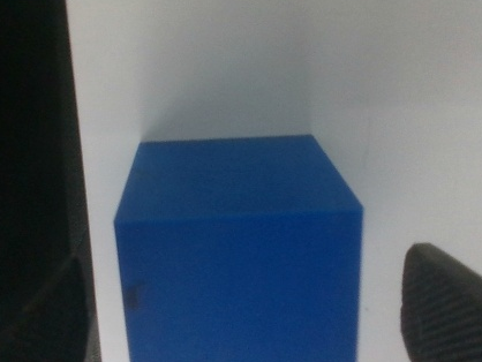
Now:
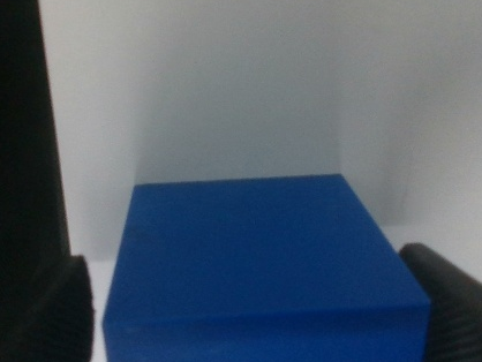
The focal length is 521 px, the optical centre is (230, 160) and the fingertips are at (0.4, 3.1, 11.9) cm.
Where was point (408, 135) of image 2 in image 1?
[367, 101]
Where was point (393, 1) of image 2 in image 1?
out of view
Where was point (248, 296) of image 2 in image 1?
[225, 208]
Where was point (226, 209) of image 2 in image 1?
[214, 158]
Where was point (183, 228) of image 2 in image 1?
[178, 168]
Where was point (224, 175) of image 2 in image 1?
[214, 136]
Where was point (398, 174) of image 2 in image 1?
[360, 134]
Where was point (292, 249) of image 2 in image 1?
[263, 182]
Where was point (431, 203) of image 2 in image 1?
[389, 159]
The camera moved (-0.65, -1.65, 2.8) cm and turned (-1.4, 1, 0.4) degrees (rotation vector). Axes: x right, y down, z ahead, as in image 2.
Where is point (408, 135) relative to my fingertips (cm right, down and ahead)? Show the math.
Match in image 1: (367, 101)
Lens distortion: small
With the camera's turn undone = (367, 101) rotated by (1.4, -1, -0.4) degrees = (357, 87)
Disparity in x = 357 - 408 = -51 px
Pixels from centre = 357 - 230 = 127 px
Depth = (focal length * move right - pixels from centre * move ahead) / disparity = (521 * (-0.65) - 127 * 2.8) / (-51) = (-338.65 - 355.6) / (-51) = -694.25 / (-51) = 13.6 cm
Right of the camera = (x - centre x) * depth / focal length = (408 - 230) * 13.6 / 521 = 4.6 cm
Down from the camera = (y - centre y) * depth / focal length = (135 - 160) * 13.6 / 521 = -0.7 cm
From the fingertips = (right, down, depth) - fingertips = (4.6, -0.7, 13.6) - (0.4, 3.1, 11.9) = (4.2, -3.8, 1.7) cm
Would the fingertips close on that exact spot? no
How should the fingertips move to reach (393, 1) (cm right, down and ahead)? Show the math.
Match in image 1: out of view, so can't triangulate
Depth by eye: about 12.8 cm
Right of the camera = (x - centre x) * depth / focal length = (393 - 230) * 12.8 / 521 = 4.0 cm
Down from the camera = (y - centre y) * depth / focal length = (1 - 160) * 12.8 / 521 = -3.9 cm
From the fingertips = (right, down, depth) - fingertips = (4.0, -3.9, 12.8) - (0.4, 3.1, 11.9) = (3.6, -7.0, 0.9) cm
Would the fingertips close on that exact spot? no
